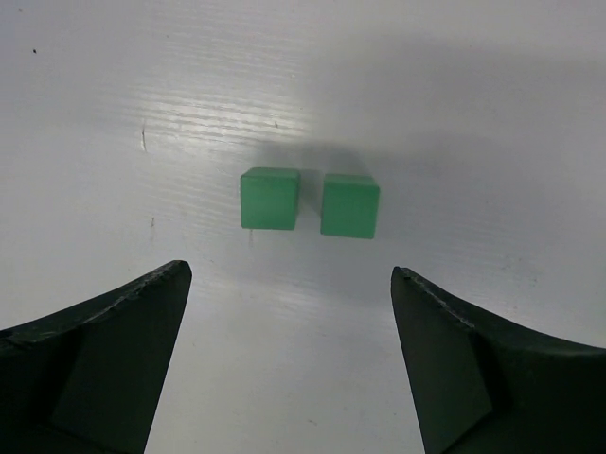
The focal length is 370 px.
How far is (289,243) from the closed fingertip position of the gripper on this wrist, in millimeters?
89

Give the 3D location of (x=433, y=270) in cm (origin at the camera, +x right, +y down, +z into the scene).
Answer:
(8.4, 2.6, 23.8)

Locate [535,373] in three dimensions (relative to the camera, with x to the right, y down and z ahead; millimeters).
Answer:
(36, 22, 57)

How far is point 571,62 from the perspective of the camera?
0.653ft

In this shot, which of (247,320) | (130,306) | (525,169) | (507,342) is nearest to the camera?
(507,342)

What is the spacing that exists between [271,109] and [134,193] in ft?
0.334

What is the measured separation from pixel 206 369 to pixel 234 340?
3.3 centimetres

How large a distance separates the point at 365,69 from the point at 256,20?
65mm

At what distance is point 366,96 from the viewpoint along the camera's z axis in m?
0.210

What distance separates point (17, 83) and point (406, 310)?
0.831 ft

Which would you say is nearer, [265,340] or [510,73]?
[510,73]

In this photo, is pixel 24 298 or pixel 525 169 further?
pixel 24 298

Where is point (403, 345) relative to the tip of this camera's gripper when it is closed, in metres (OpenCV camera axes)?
(0.041, 0.024, -0.020)

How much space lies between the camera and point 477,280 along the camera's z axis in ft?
0.781

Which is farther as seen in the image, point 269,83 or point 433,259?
point 433,259

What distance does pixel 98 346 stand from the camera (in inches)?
3.36

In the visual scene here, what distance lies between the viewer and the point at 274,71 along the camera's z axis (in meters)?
0.209

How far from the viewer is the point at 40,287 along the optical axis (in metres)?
0.259

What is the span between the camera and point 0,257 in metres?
0.254

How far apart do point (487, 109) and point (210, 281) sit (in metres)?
0.199

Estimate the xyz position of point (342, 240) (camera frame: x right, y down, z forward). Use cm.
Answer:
(2.5, 0.6, 23.6)

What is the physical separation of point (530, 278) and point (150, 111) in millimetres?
258

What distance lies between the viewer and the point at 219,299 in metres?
0.253

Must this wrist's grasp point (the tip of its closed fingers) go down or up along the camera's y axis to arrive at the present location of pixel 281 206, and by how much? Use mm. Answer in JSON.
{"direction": "up", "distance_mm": 29}

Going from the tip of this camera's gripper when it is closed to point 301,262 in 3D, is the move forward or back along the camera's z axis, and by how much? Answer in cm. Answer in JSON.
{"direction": "forward", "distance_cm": 9.2}

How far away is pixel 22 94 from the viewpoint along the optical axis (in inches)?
8.70

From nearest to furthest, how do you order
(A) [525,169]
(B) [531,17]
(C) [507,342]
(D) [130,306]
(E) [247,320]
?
(C) [507,342]
(D) [130,306]
(B) [531,17]
(A) [525,169]
(E) [247,320]
